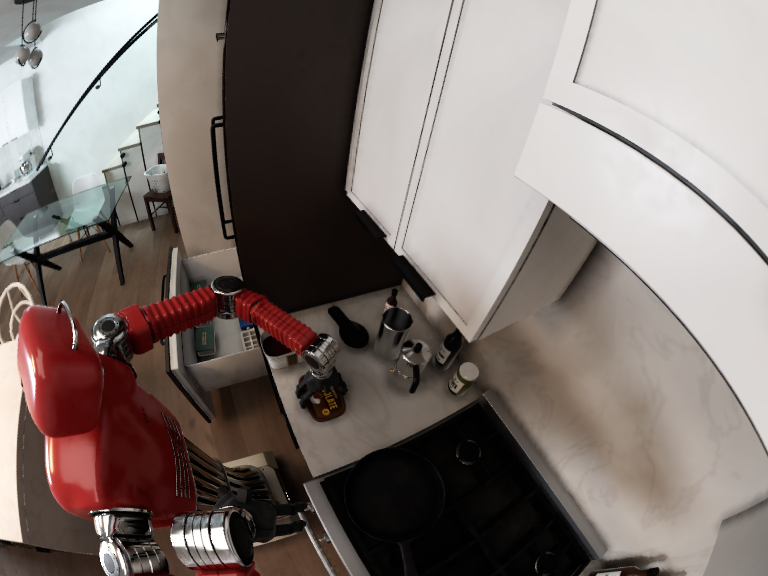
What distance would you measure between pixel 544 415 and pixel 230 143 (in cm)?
110.5

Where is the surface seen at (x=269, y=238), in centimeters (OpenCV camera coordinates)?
(-33.6, -14.5, 81.7)

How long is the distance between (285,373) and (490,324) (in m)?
0.685

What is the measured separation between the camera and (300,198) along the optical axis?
0.780 m

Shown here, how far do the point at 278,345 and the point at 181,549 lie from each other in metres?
0.760

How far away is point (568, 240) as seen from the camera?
0.414 m

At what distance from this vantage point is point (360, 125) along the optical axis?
0.648 m

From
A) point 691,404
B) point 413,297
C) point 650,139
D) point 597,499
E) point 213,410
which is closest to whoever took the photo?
point 650,139

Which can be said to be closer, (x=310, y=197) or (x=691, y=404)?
(x=691, y=404)

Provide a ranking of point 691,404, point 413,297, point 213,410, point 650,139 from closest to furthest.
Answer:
point 650,139, point 691,404, point 413,297, point 213,410

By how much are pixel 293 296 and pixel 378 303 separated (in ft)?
1.132

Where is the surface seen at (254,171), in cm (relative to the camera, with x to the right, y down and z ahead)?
(-32.6, -29.3, 65.7)

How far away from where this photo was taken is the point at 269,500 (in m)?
1.044

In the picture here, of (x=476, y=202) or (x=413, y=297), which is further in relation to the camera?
(x=413, y=297)

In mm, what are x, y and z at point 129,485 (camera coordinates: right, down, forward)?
(-425, 330, 282)

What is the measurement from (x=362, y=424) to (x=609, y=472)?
73.9 centimetres

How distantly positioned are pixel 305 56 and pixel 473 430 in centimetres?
114.5

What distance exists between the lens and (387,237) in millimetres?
659

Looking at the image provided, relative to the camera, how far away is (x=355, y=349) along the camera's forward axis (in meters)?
1.013

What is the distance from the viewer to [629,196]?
14.7cm

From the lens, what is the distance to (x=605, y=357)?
1.764 ft

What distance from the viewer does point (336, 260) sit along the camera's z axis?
1013 millimetres
